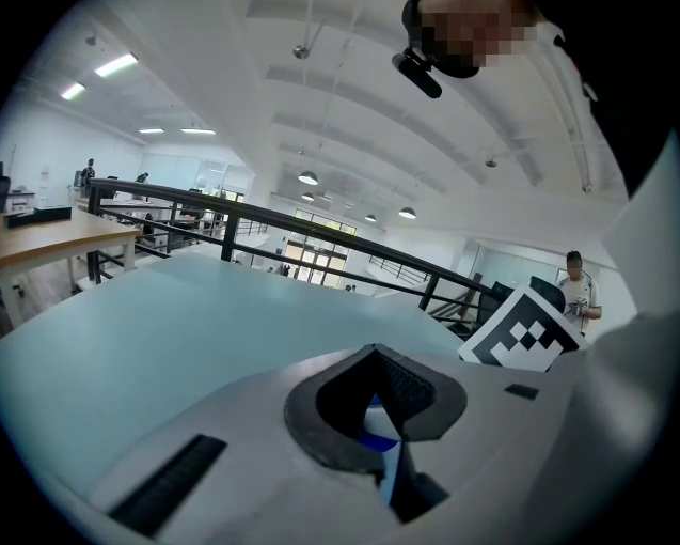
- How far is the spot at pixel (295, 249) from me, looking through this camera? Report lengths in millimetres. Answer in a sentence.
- The range from the camera to the spot at pixel (295, 249) is 7186 millimetres.
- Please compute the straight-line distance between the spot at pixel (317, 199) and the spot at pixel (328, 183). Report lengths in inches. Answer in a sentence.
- Between the spot at pixel (317, 199) and the spot at pixel (328, 183), the distance is 36.1 inches.
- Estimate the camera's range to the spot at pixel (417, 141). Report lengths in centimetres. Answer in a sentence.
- Measured from the camera, the spot at pixel (417, 141) is 296.2 centimetres away.
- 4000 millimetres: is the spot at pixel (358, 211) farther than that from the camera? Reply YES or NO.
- YES
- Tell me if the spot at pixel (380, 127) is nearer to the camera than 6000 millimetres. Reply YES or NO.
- YES
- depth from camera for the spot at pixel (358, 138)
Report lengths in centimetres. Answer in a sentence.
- The camera is separated from the spot at pixel (358, 138) by 351.3 centimetres.
